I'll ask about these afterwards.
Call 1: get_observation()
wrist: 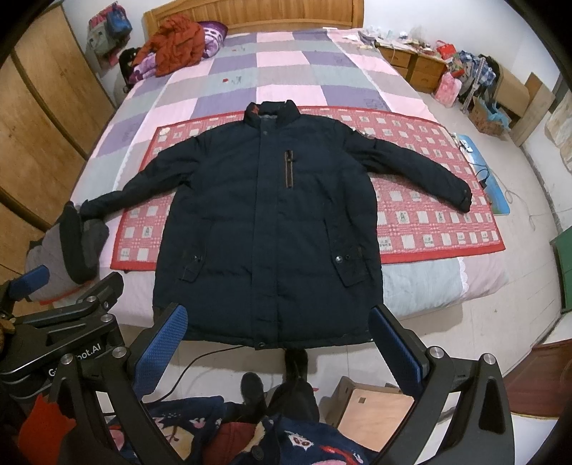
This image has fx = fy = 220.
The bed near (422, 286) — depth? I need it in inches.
I'd say 20.9 in.
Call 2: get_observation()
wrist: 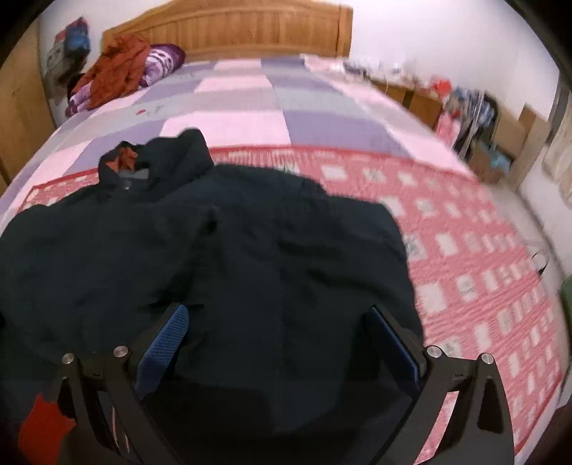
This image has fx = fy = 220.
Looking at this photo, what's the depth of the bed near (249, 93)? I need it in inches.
It's about 25.1 in away.
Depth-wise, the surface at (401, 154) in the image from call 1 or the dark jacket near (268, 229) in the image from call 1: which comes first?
The dark jacket near (268, 229) in the image from call 1 is nearer the lens.
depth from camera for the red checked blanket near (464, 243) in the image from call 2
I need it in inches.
Around 11.2 in.
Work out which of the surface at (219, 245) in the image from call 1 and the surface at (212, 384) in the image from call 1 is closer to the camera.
It's the surface at (219, 245) in the image from call 1.
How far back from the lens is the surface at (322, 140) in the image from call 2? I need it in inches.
Close to 16.9 in.
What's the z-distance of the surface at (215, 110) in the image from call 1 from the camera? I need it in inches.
Looks like 33.8 in.
